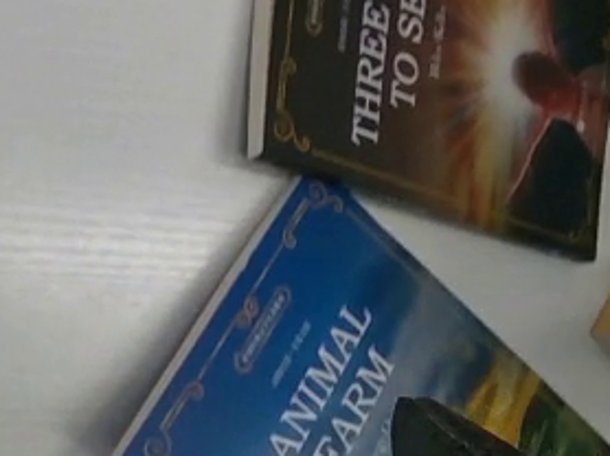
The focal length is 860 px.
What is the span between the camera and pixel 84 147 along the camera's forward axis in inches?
11.55

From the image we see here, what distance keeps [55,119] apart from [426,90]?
16.2 cm

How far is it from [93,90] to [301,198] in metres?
0.09

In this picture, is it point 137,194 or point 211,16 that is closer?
point 137,194

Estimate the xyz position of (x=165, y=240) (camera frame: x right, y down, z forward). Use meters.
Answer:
(-0.051, 0.004, 0.310)

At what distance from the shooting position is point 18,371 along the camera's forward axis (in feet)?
0.89

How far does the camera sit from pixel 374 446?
1.075 ft

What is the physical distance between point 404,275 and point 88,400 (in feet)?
0.46

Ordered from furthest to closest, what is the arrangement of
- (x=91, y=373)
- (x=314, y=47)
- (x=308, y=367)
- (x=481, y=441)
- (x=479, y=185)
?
(x=479, y=185) > (x=314, y=47) > (x=308, y=367) > (x=91, y=373) > (x=481, y=441)

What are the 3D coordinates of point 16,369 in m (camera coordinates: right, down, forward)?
(-0.095, 0.046, 0.271)

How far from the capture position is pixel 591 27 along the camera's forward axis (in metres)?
0.45

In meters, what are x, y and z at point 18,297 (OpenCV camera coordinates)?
(-0.095, 0.022, 0.274)

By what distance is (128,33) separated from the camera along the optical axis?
1.009ft

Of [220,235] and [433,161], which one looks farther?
[433,161]

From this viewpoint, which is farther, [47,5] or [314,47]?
[314,47]

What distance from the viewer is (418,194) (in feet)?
1.21

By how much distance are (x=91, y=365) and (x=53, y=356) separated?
1.4 centimetres

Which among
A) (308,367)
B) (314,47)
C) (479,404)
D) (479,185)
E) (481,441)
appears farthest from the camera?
(479,185)

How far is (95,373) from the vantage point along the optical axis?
0.29 meters

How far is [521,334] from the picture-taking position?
42.1 centimetres

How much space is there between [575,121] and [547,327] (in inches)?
3.94

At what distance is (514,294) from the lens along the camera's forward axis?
16.55 inches

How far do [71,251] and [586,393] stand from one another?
28.4 cm
